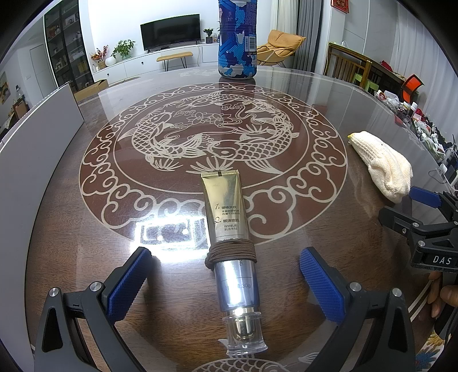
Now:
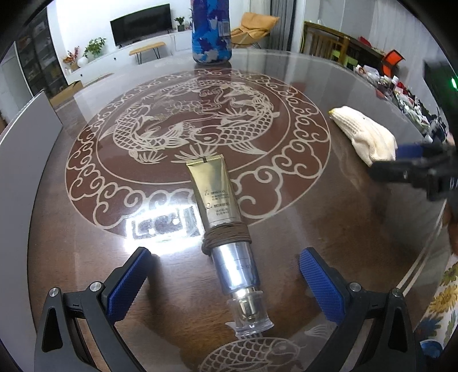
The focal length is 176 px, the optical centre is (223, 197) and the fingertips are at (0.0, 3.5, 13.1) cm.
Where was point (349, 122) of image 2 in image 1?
[367, 147]
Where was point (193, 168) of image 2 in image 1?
[207, 180]
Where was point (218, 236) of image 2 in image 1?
[223, 252]
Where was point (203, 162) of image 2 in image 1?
[218, 176]
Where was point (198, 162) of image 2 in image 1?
[213, 175]
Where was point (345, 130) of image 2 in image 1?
[362, 156]
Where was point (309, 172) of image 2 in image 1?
[323, 196]
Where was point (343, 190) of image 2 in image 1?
[355, 217]
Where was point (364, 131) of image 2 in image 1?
[381, 158]
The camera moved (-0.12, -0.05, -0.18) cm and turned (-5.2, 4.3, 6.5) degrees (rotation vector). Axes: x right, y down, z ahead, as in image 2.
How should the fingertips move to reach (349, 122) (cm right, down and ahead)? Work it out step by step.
Match in image 1: (367, 147)
Lens distortion: too large to triangulate
Estimated depth: about 16.1 cm
Right of the camera: about 15.6 cm
Down from the camera: about -9.4 cm
From the fingertips = (right, down, depth) - fingertips = (15.6, -9.4, 16.1) - (0.0, 3.5, 13.1) = (15.6, -12.9, 3.0) cm
If I closed now, would that point be between the fingertips? no
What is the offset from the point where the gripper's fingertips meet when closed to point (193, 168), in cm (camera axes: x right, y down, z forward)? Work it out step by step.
Match in image 1: (207, 180)
Lens distortion: small
Without the rotation = (207, 180) rotated by (5.2, -4.3, -6.5) degrees = (191, 166)
Parallax in x = 191 - 193 = -2 px, too small to triangulate
Estimated depth: about 13.7 cm
Right of the camera = (x - centre x) * depth / focal length = (193 - 223) * 13.7 / 176 = -2.3 cm
Down from the camera = (y - centre y) * depth / focal length = (168 - 197) * 13.7 / 176 = -2.3 cm
From the fingertips = (right, down, depth) - fingertips = (-2.3, -2.3, 13.7) - (0.0, 3.5, 13.1) = (-2.3, -5.8, 0.6) cm
If I closed now, would that point be between the fingertips? no
